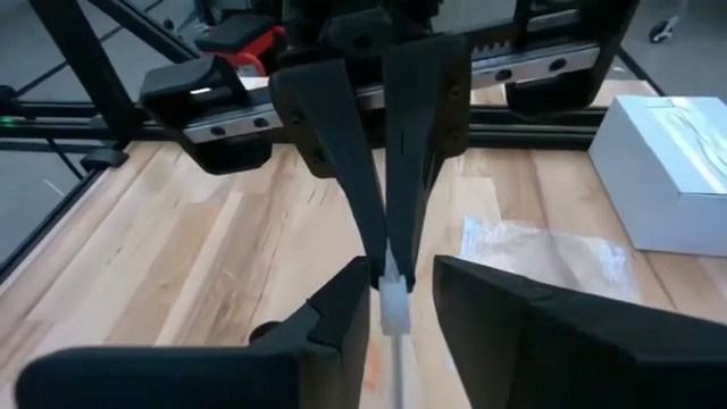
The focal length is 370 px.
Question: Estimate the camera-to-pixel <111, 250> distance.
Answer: approximately 38.5 cm

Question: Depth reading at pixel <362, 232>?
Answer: approximately 11.5 cm

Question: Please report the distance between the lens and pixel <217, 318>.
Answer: approximately 32.5 cm

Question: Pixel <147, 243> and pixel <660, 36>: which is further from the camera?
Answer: pixel <660, 36>

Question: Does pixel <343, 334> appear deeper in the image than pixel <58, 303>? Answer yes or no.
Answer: no

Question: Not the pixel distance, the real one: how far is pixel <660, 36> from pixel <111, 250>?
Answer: approximately 307.5 cm

